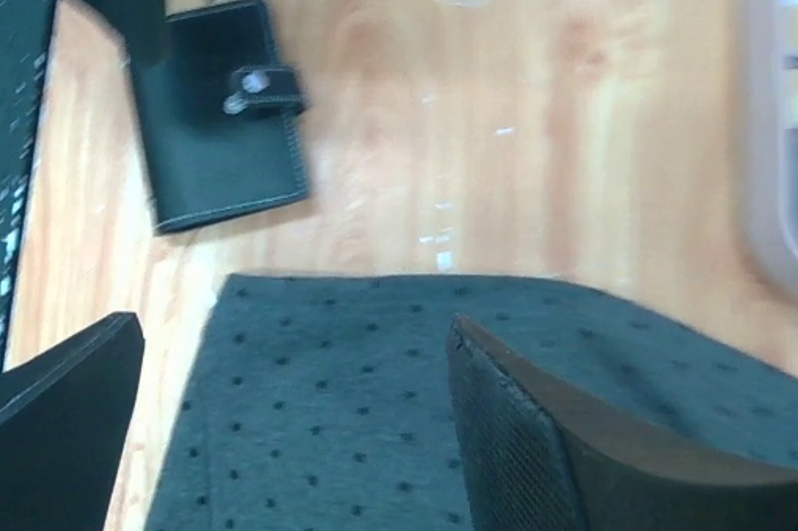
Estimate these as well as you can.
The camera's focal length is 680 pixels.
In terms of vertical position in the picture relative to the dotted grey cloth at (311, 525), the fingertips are further up.
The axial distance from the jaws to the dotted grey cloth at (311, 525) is 1.2 cm.
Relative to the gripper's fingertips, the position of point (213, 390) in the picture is lower.
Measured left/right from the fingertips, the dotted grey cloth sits 0.5 cm right.
